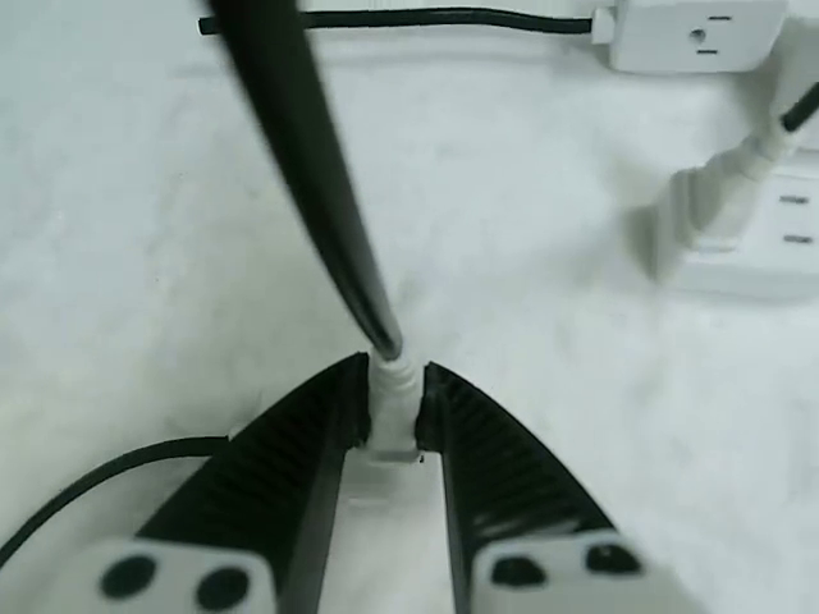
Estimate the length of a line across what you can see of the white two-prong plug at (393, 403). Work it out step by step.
Actual span ≈ 1.1 cm
Edge pixels: (369, 403), (419, 405)
Span in the image = √((419 − 369)² + (405 − 403)²) = 50 px
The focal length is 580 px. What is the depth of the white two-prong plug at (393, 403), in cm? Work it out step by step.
Distance from the camera = focal length × actual span ÷ span in the image = 580 × 1.1 ÷ 50 = 12.8 cm
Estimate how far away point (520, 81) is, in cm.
20.4
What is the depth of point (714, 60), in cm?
18.7
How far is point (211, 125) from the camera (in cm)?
20.8
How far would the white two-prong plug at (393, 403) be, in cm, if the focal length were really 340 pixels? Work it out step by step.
Distance from the camera = focal length × actual span ÷ span in the image = 340 × 1.1 ÷ 50 = 7.5 cm
